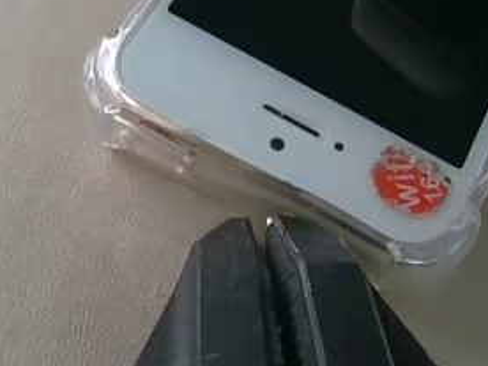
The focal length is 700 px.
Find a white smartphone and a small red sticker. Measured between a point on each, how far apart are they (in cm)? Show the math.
White smartphone: at (340, 38), depth ~ 11.3 cm
Small red sticker: at (411, 181), depth ~ 10.5 cm
Difference in the image plane ~ 2.5 cm
Depth difference = 11.3 - 10.5 = 0.8 cm
Distance = sqrt(difference in the image plane**2 + depth difference**2) = sqrt(2.5**2 + 0.8**2) = 2.6 cm
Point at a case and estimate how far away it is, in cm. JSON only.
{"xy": [138, 131], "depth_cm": 10.3}
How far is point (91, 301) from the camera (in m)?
0.100
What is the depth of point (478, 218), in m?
0.107
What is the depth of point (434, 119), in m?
0.109
